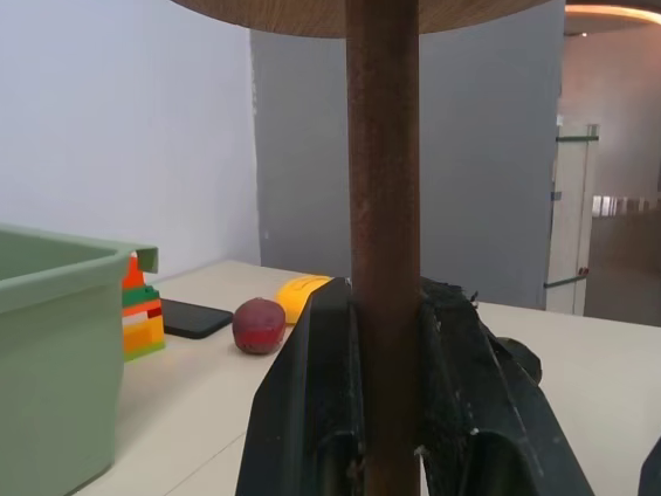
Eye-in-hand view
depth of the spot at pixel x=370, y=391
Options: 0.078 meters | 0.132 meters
0.078 meters
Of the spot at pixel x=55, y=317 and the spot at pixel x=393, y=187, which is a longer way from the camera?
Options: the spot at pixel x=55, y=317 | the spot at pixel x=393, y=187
the spot at pixel x=55, y=317
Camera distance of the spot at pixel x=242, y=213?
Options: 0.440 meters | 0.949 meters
0.949 meters
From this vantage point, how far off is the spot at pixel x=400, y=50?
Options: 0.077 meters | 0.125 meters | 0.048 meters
0.077 meters
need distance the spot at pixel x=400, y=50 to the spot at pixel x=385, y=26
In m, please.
0.005 meters
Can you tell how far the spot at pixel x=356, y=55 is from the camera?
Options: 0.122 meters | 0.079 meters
0.079 meters
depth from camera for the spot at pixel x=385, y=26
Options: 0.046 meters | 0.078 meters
0.078 meters
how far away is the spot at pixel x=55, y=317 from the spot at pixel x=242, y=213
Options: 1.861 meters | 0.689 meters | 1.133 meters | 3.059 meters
0.689 meters
